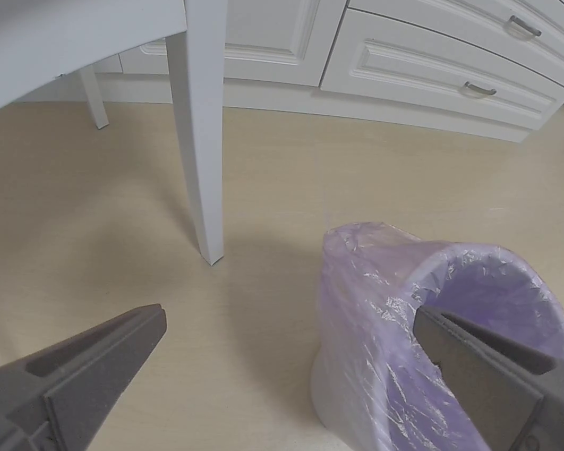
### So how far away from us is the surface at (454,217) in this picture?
About 0.54 meters.

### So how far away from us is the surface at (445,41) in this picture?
About 0.41 meters.

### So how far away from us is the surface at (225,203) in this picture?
About 0.46 meters.

